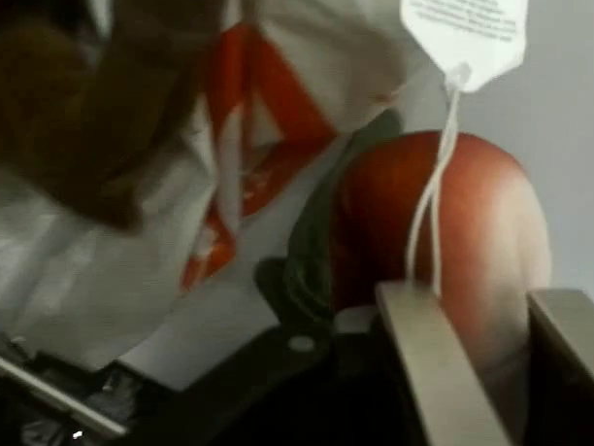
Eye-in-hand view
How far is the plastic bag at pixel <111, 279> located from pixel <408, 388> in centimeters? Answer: 21.8 centimetres
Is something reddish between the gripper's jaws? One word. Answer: Yes
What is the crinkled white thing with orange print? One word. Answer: Bag
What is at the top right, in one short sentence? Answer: It is a white tag with printed text.
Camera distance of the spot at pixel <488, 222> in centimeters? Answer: 11.9 centimetres
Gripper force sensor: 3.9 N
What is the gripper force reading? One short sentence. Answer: The gripper force reading is 3.9 N.
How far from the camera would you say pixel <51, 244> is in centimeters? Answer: 30.3 centimetres
